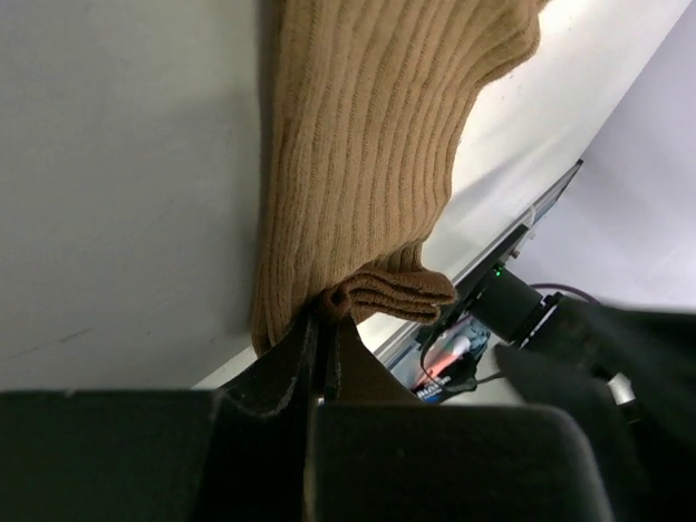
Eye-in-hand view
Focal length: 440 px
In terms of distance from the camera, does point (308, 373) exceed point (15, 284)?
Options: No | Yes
Yes

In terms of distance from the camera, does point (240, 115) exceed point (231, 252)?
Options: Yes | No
No

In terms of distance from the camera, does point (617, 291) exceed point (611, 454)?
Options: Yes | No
Yes

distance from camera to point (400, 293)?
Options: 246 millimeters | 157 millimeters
157 millimeters

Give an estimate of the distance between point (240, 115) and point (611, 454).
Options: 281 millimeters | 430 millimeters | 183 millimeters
183 millimeters

